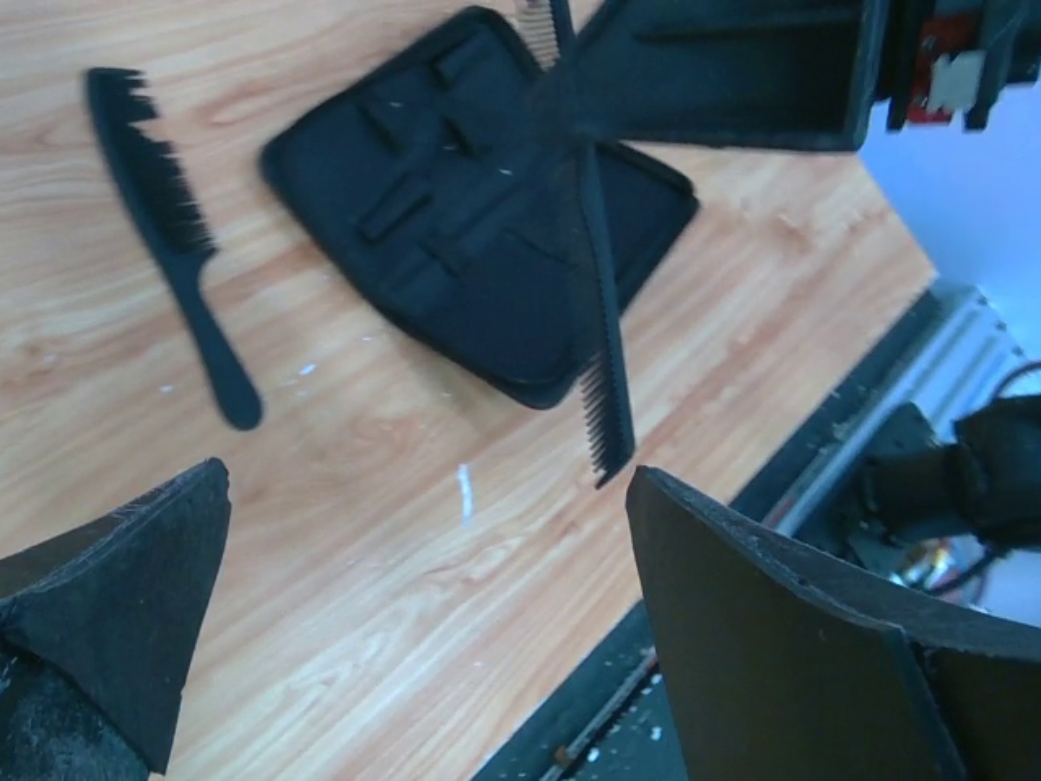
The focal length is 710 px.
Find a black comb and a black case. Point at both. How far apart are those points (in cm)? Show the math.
Black comb: pixel (140, 158), depth ~ 35.7 cm
Black case: pixel (409, 171), depth ~ 41.3 cm
Gap in the image plane ~ 13.5 cm
Depth gap = 41.3 - 35.7 = 5.6 cm
Straight-line distance = sqrt(gap in the image plane**2 + depth gap**2) = sqrt(13.5**2 + 5.6**2) = 14.6 cm
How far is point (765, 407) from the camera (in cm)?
50.2
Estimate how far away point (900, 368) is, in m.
0.591
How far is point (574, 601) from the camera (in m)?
0.389
